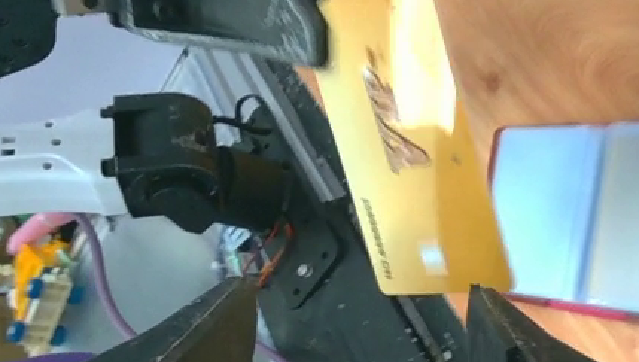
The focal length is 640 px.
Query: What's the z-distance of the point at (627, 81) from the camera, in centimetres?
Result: 33.3 centimetres.
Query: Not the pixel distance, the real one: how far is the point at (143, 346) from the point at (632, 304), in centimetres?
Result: 26.4 centimetres.
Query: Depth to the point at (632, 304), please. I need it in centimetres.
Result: 29.3 centimetres.
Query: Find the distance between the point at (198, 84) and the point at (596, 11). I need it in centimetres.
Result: 47.6 centimetres.
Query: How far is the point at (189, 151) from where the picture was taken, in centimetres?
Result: 45.5 centimetres.
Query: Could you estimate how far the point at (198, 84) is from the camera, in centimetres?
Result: 73.5 centimetres.
